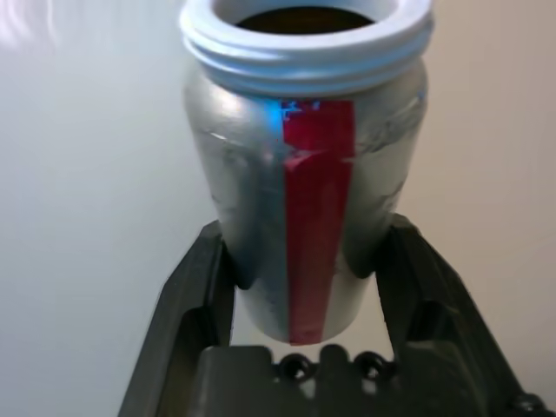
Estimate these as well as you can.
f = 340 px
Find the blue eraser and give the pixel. No blue eraser in view, so I can't say.
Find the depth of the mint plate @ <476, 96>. I can't tell, because I don't see any mint plate.
Give the pixel coordinates of the bottle. <309, 174>
